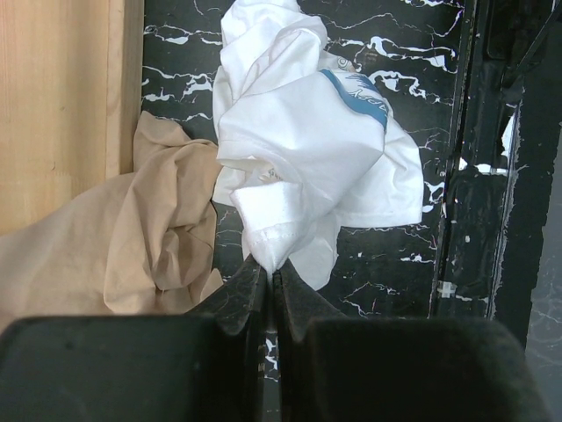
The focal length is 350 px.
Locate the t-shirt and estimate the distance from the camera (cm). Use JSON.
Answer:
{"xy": [299, 149], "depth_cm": 26.9}

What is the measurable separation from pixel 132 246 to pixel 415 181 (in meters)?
0.324

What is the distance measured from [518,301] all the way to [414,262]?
14.6 cm

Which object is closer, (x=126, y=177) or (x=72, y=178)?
(x=126, y=177)

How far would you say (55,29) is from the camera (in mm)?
405

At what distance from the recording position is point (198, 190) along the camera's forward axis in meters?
0.406

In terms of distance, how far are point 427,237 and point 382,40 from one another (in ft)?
0.812

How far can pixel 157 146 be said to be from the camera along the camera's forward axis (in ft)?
1.277

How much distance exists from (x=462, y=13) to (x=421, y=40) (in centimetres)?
5.7

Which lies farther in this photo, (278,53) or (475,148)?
(475,148)

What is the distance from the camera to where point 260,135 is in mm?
273

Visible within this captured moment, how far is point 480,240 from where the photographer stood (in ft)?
1.421

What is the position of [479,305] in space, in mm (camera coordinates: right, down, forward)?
(264, 119, 441)

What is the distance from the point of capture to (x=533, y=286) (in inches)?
17.17

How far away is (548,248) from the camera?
0.432m

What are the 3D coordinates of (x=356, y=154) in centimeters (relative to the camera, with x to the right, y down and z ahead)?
(6.6, -4.7, 27.7)

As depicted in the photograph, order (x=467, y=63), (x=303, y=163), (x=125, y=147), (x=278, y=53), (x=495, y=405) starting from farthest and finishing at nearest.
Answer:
1. (x=467, y=63)
2. (x=125, y=147)
3. (x=278, y=53)
4. (x=303, y=163)
5. (x=495, y=405)

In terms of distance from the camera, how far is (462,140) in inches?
16.61
